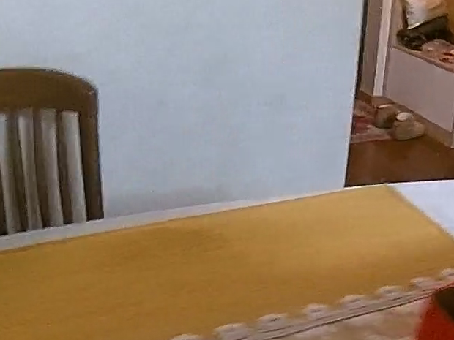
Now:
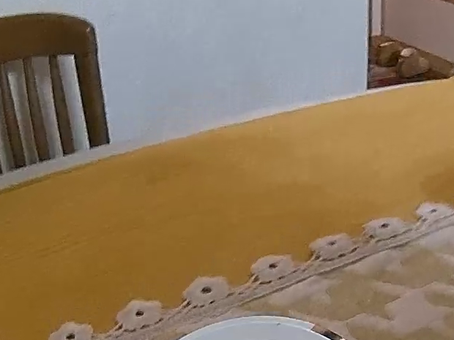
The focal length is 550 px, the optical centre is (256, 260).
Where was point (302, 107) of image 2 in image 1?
[245, 206]
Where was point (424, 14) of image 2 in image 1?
[424, 80]
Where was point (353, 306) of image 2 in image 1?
out of view
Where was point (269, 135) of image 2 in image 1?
[212, 231]
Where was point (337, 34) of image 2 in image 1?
[323, 107]
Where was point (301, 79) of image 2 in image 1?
[285, 146]
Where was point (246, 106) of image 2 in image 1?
[231, 167]
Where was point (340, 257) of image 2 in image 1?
out of view
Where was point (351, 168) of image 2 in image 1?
[267, 268]
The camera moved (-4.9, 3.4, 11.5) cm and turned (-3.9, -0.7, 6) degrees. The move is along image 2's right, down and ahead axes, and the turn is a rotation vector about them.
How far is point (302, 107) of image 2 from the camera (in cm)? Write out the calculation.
Match in image 1: (245, 206)
Lens distortion: too large to triangulate
Depth by eye ≈ 43.6 cm
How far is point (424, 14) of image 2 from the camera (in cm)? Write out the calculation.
Match in image 1: (424, 80)
Lens distortion: too large to triangulate
Depth by eye ≈ 253.3 cm
